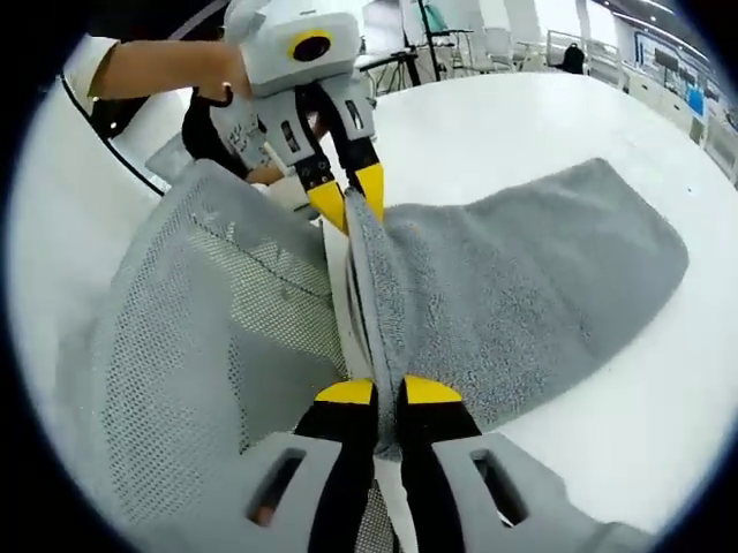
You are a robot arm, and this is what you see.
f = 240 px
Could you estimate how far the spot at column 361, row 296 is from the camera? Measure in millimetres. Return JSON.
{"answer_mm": 136}
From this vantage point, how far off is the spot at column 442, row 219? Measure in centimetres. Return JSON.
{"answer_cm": 20.2}
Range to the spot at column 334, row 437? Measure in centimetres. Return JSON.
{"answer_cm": 6.1}
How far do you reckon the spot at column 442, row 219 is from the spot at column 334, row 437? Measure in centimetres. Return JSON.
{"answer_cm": 18.2}
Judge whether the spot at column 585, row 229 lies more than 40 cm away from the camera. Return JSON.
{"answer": false}
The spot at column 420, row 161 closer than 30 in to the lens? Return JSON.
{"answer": true}
